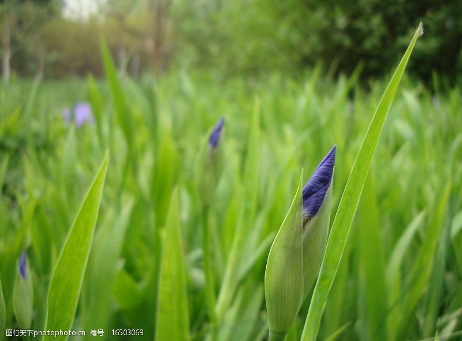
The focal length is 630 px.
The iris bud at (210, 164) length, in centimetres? 5.5
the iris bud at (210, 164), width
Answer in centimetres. 1.5
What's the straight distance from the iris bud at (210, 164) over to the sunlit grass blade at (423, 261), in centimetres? 14.5
